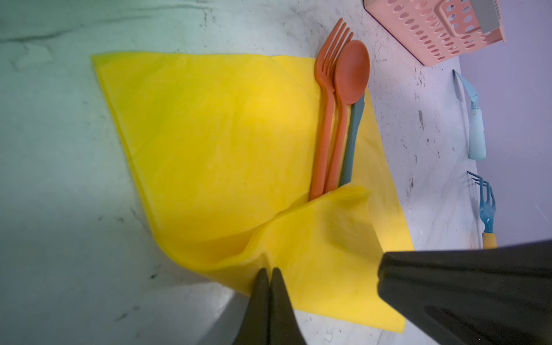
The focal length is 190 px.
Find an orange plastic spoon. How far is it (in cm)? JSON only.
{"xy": [353, 60], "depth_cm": 15.2}
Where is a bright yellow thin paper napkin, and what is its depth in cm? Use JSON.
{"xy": [215, 119], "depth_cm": 9.2}
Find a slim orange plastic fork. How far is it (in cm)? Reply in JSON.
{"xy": [325, 65], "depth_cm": 14.4}
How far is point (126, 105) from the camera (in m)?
0.074
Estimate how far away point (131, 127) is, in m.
0.074
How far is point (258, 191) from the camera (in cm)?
10.1
